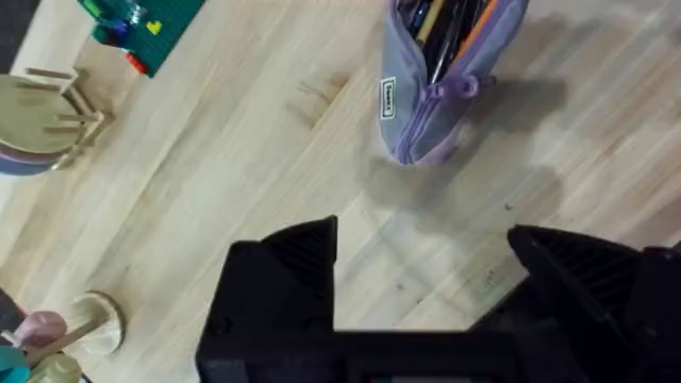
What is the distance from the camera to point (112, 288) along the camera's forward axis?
58.6 centimetres

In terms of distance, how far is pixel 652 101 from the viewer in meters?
0.365

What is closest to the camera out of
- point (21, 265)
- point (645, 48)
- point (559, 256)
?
point (559, 256)

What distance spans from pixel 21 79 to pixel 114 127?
11.8cm

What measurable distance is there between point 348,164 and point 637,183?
0.959ft

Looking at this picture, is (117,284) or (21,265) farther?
(21,265)

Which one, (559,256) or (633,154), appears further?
(633,154)

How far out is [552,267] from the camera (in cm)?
16.9

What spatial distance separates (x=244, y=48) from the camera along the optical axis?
462 mm

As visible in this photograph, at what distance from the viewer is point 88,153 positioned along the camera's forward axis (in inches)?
21.75

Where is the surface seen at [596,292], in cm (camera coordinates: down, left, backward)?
(3.7, -9.9, -14.8)

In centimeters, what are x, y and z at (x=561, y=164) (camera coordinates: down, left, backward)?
(-3.2, -22.8, -39.4)

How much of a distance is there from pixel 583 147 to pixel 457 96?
0.533 ft

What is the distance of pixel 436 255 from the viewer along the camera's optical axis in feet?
1.460

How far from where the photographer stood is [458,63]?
0.322m

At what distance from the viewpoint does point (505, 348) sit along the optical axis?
9.9 centimetres
